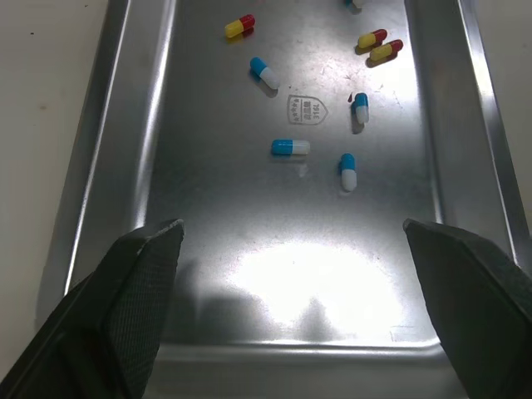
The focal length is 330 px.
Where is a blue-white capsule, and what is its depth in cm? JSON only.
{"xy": [347, 165], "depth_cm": 17.2}
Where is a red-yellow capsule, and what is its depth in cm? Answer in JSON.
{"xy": [377, 36], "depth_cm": 20.5}
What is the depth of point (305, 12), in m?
0.211
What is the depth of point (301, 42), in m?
0.202
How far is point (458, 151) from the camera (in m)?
0.172
